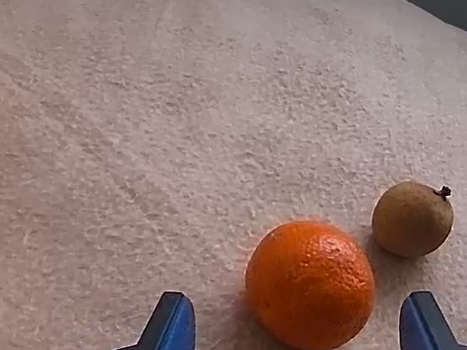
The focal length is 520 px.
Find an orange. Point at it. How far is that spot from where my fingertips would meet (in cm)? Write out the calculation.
Where the fingertips would meet: pixel (297, 306), depth ≈ 13.1 cm
Orange: pixel (310, 278), depth ≈ 13.1 cm
Ahead = object depth - fingertip depth = 13.1 - 13.1 = 0.0 cm
Right of the fingertips ≈ 0.3 cm
Down from the fingertips ≈ -0.7 cm
Straight-line distance = sqrt(ahead^2 + right^2 + down^2) = sqrt(0.0^2 + 0.3^2 + (-0.7)^2) = 0.8 cm
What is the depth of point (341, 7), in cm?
28.7
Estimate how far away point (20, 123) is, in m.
0.16
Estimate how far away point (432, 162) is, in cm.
22.3
